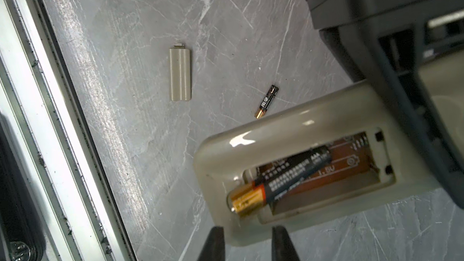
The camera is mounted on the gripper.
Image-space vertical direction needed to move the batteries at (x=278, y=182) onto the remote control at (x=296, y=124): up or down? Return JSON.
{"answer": "up"}
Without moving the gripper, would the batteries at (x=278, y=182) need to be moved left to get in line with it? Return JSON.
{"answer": true}
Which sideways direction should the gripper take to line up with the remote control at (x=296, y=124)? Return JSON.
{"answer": "right"}
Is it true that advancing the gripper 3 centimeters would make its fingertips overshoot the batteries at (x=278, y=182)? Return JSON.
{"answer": true}
